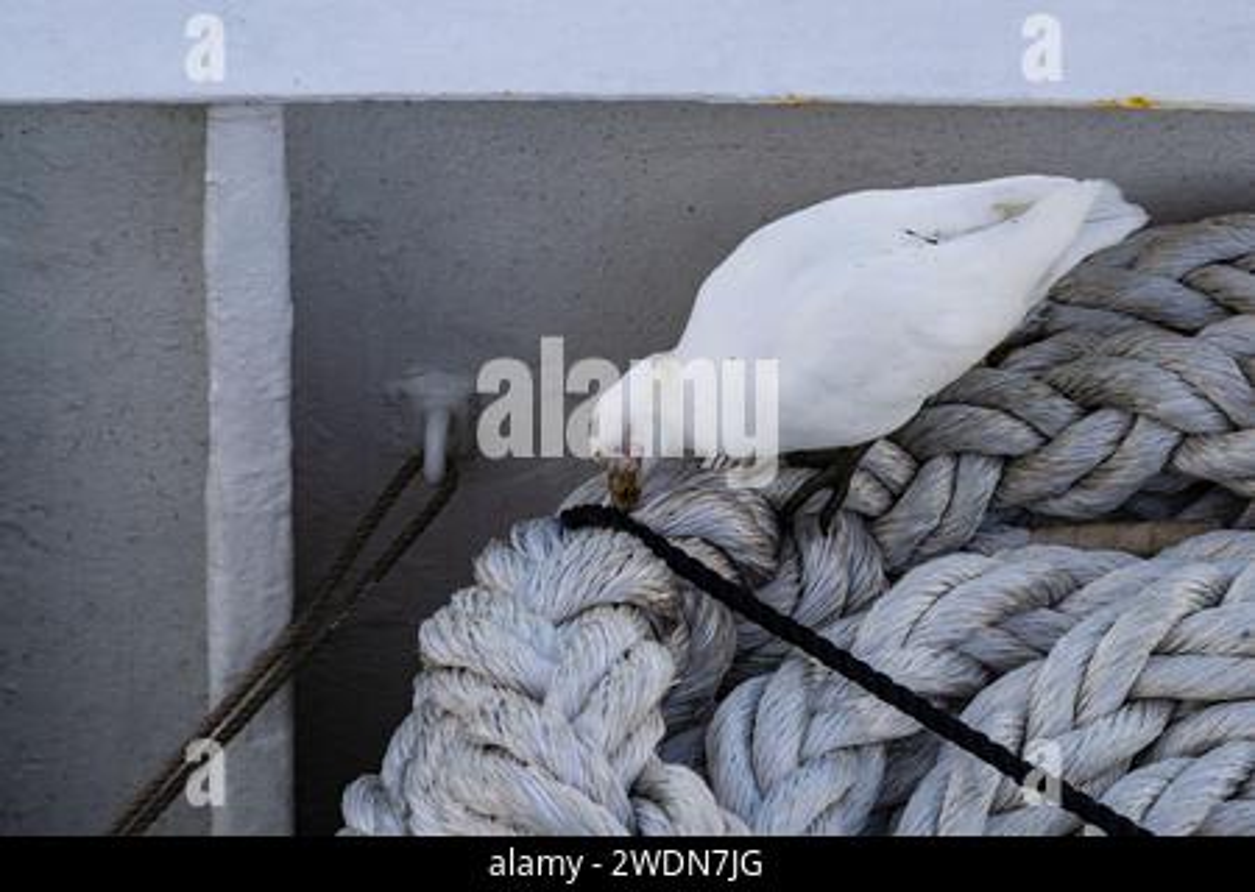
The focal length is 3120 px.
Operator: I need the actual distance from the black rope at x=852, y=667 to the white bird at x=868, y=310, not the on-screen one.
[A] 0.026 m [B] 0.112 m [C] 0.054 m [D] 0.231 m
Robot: D
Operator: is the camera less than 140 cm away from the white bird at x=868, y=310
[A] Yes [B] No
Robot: B
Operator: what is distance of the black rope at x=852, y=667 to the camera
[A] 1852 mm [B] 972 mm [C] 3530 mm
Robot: A
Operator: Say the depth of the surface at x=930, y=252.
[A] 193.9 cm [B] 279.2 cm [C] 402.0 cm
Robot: A
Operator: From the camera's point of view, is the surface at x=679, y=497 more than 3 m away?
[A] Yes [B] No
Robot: B
